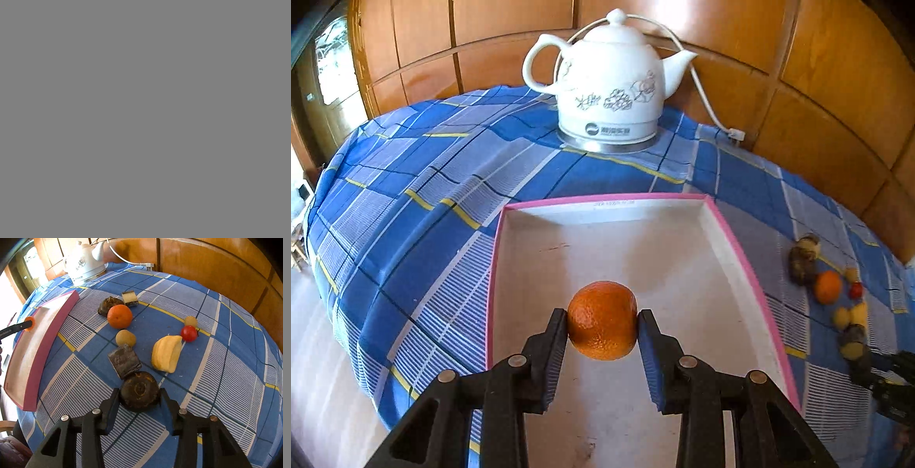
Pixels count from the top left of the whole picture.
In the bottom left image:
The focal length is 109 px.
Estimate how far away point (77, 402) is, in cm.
12.1
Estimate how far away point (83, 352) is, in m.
0.155
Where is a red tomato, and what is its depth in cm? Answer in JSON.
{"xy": [188, 333], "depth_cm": 14.3}
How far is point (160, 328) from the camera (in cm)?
16.9
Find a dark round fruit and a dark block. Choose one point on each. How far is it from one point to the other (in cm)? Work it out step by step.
Dark round fruit: pixel (139, 392), depth ≈ 10.5 cm
Dark block: pixel (124, 360), depth ≈ 11.2 cm
Offset in the image plane ≈ 3.5 cm
Depth offset = 11.2 − 10.5 = 0.7 cm
Distance = √(offset in the image plane² + depth offset²) = √(3.5² + 0.7²) = 3.6 cm
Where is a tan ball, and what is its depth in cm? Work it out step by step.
Pixel: (125, 338)
Edges: (115, 337), (136, 338)
Apparent size = √((136 − 115)² + (338 − 337)²) = 21 px
Physical size ≈ 2.8 cm
Distance from the camera = focal length × physical size ÷ apparent size = 109 × 2.8 ÷ 21 = 14.5 cm
